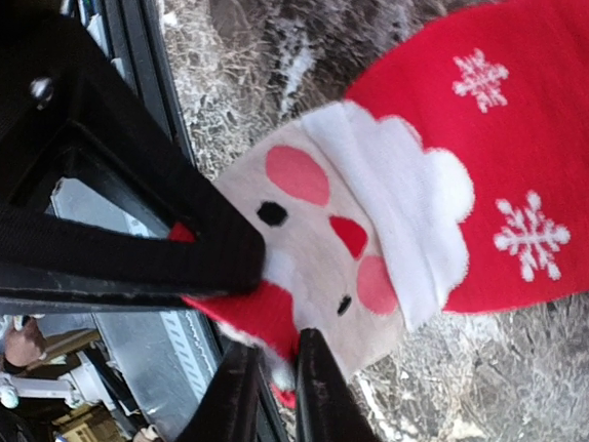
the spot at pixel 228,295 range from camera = 76 mm
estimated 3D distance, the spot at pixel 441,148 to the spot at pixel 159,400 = 493 mm
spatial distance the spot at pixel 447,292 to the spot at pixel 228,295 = 65 mm
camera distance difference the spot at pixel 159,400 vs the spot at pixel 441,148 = 341 mm
